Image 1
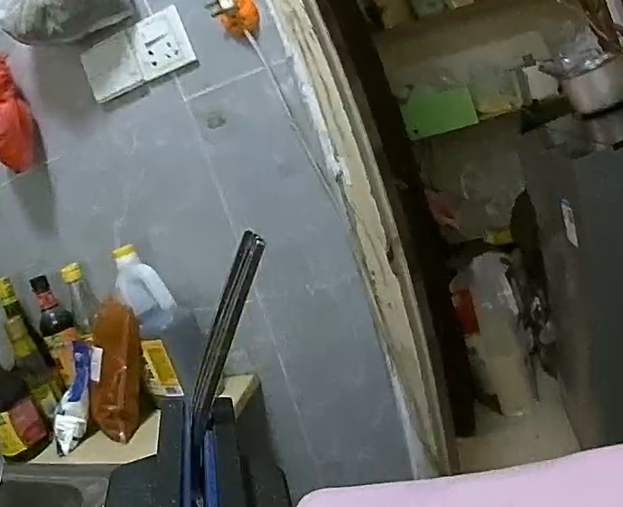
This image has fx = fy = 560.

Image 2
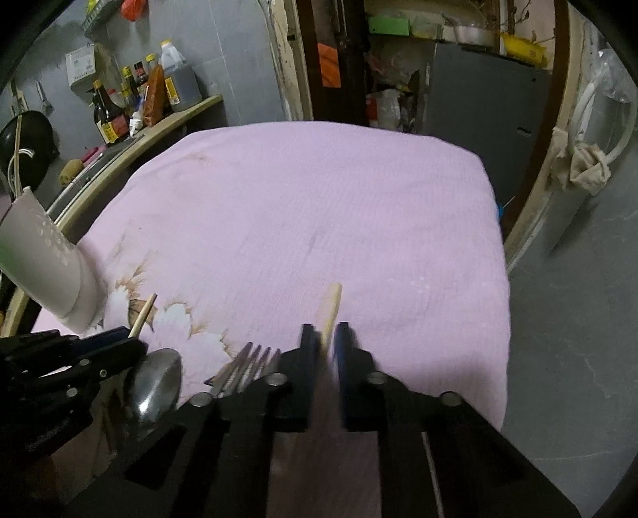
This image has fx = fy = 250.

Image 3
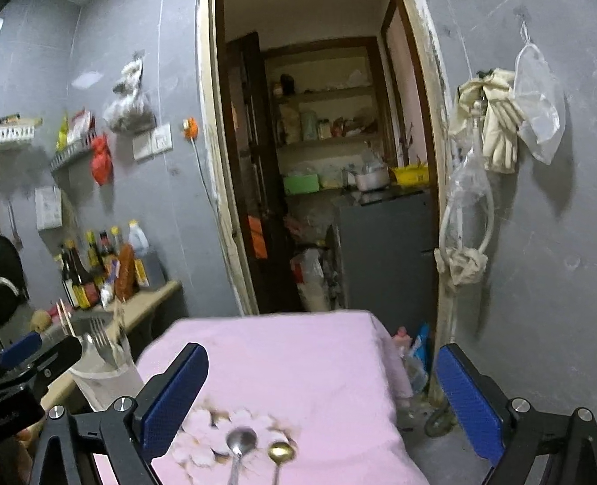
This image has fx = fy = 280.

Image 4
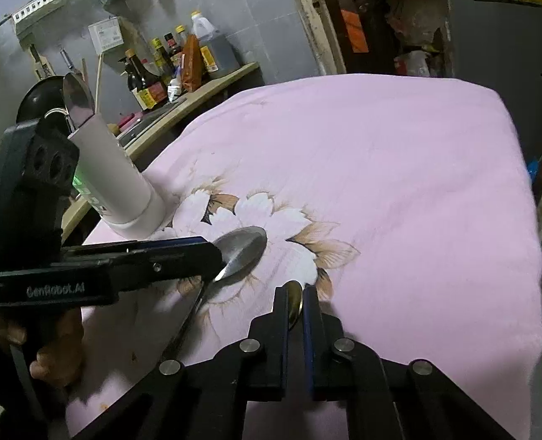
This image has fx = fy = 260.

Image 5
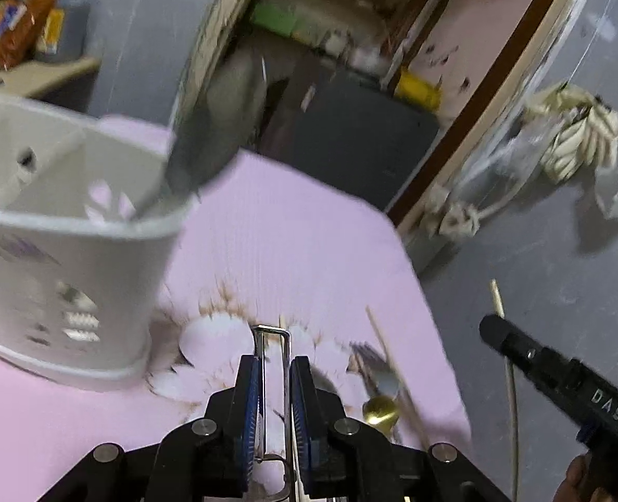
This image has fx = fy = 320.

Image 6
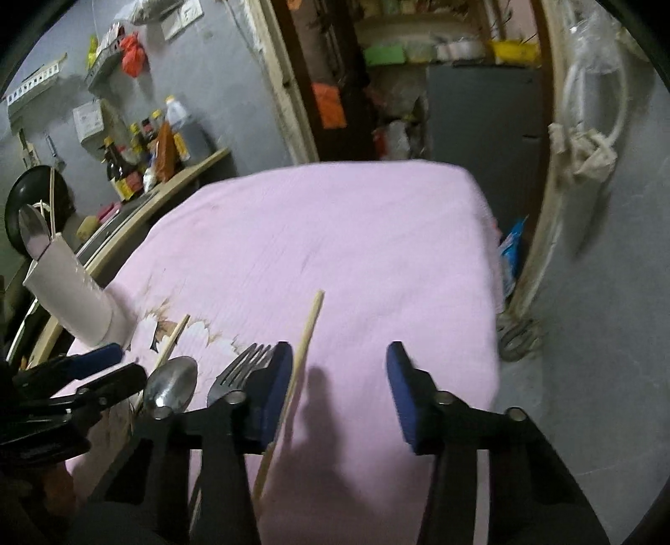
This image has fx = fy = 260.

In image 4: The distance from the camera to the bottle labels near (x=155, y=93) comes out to 77.2 cm.
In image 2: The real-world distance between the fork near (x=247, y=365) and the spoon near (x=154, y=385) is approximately 6.3 cm.
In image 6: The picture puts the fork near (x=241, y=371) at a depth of 14.7 cm.
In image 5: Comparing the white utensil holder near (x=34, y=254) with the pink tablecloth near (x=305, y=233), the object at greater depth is the pink tablecloth.
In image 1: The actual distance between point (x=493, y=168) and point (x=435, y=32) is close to 52.1 cm.
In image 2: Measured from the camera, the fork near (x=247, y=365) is 12.0 cm away.
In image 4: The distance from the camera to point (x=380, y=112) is 23.4 cm.
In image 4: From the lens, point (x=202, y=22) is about 59.7 cm away.
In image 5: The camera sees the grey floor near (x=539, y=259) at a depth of 63.9 cm.
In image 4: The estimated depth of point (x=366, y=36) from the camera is 104.7 cm.
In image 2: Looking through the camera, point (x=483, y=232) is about 15.6 cm away.
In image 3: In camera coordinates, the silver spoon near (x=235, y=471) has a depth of 22.7 cm.
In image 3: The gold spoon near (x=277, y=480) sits 21.4 cm from the camera.
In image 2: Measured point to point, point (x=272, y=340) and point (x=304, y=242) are 6.9 cm apart.
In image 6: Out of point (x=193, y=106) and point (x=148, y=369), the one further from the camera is point (x=193, y=106).
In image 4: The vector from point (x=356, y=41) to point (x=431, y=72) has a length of 49.2 cm.
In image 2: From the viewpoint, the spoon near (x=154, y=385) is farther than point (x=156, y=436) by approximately 6.4 cm.
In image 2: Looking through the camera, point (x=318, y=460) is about 8.9 cm away.
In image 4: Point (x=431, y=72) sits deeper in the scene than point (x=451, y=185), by 96.9 cm.
